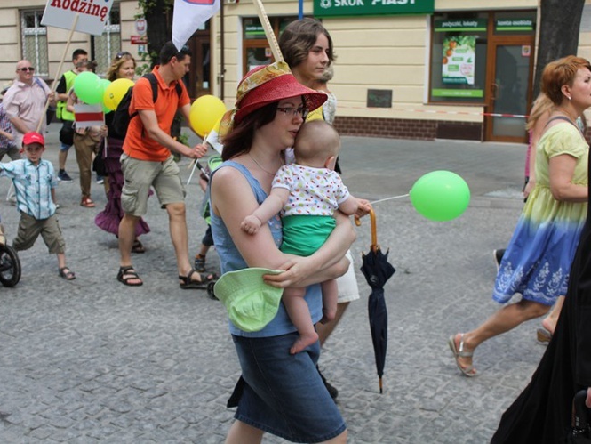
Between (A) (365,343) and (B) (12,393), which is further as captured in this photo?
(A) (365,343)

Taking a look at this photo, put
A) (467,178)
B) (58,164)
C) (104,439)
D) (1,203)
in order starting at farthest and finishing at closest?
(58,164), (467,178), (1,203), (104,439)

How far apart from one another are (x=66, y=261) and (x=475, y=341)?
404 centimetres

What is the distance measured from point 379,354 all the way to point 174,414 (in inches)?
45.1

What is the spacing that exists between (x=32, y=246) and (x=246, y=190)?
4854 millimetres

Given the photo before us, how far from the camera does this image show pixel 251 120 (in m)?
2.67

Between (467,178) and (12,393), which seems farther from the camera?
(467,178)

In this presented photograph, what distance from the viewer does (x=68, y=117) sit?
11.3m

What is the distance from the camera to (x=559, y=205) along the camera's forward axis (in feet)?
14.2

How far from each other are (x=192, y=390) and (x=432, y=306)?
2172 mm

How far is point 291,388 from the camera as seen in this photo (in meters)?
2.63

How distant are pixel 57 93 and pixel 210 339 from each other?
753 cm

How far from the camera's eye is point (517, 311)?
4.31 metres

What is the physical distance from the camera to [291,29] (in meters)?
3.85

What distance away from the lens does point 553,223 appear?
14.2ft

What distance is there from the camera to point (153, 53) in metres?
13.6

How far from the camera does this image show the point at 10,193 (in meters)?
9.95

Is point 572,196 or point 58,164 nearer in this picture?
point 572,196

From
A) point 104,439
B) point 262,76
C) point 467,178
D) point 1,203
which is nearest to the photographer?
point 262,76

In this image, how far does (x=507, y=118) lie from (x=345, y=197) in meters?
14.9

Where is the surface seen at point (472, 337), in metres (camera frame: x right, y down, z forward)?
(0.96, 0.63, 4.41)

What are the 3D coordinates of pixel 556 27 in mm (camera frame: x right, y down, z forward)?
(3086, -2299, 9637)

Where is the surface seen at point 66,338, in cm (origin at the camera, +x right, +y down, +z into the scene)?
(-144, 73, 508)
